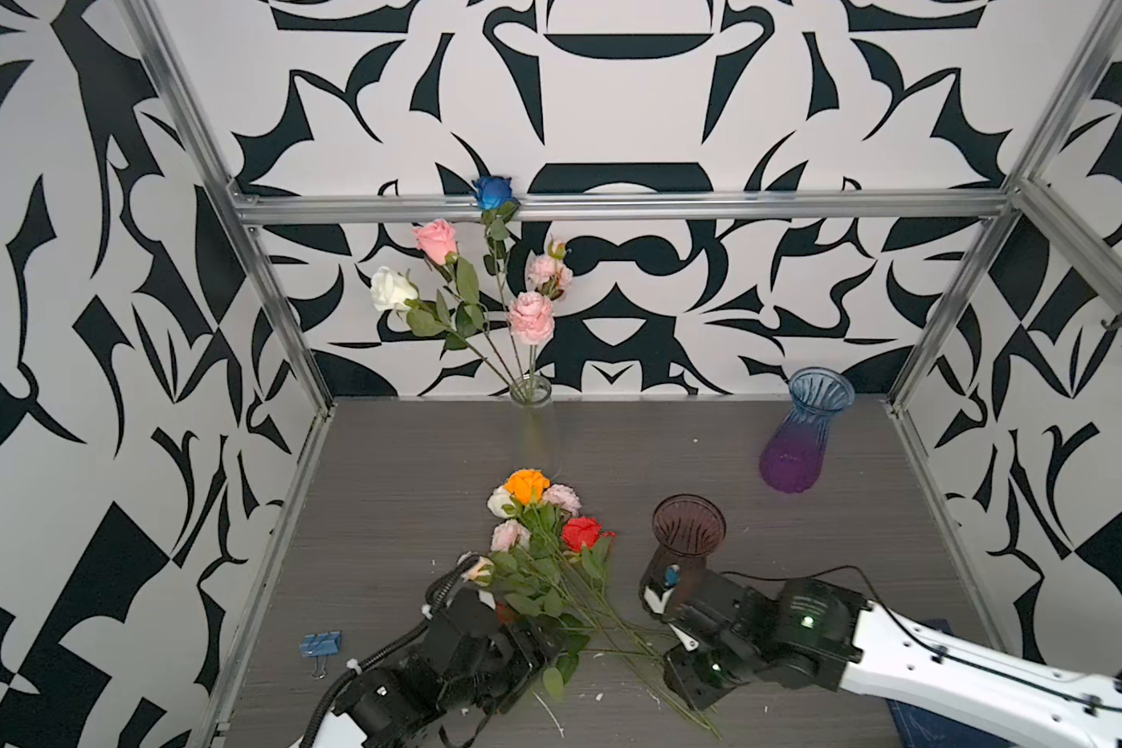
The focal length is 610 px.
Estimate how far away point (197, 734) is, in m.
0.876
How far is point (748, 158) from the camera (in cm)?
93.0
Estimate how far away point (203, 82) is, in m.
0.839
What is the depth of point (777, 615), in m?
0.517
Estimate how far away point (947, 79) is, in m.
0.843
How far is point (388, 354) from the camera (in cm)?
119.6
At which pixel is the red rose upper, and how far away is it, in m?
(581, 533), 0.978 m
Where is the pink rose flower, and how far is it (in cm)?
(439, 239), 84.2 cm
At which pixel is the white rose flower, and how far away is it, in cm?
(391, 289), 76.6 cm
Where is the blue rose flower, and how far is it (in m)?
(495, 194), 0.884 m
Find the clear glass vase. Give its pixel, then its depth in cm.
(529, 390), 99.9 cm
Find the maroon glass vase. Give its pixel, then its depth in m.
(687, 528), 0.838 m
